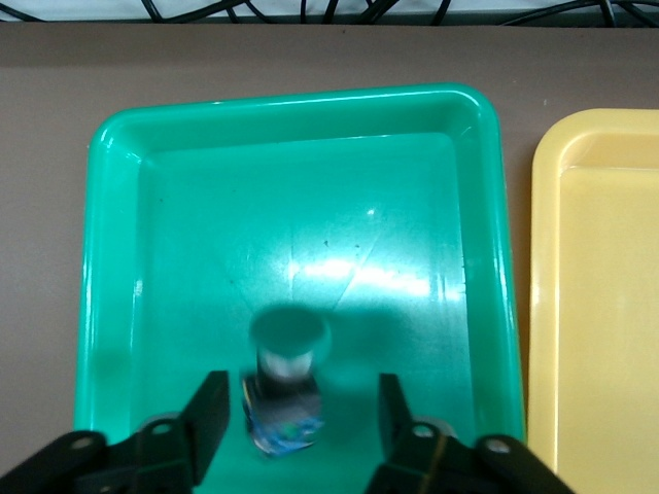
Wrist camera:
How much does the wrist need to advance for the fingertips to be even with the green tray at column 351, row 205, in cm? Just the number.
10.0
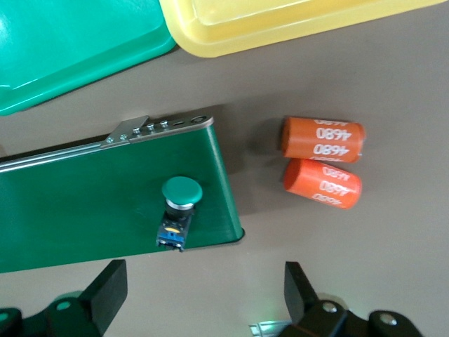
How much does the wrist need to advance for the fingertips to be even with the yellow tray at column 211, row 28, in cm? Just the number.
12.0
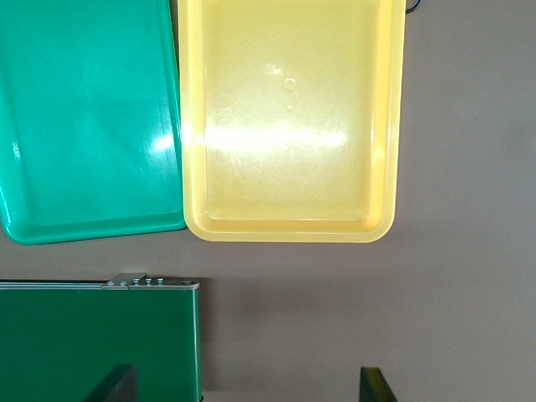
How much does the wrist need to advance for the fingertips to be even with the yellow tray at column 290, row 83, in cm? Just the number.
34.1
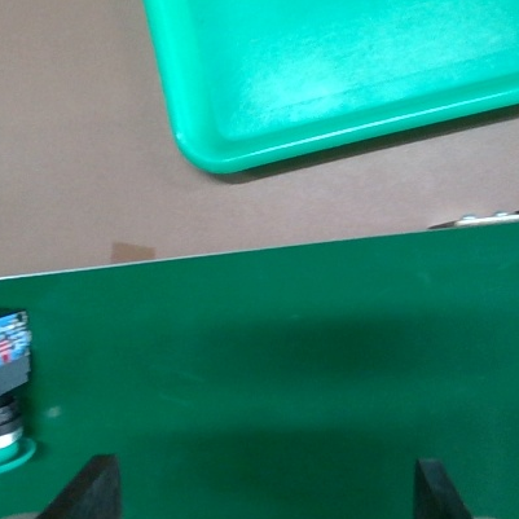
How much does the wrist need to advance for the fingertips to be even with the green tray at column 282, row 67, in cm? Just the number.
15.6
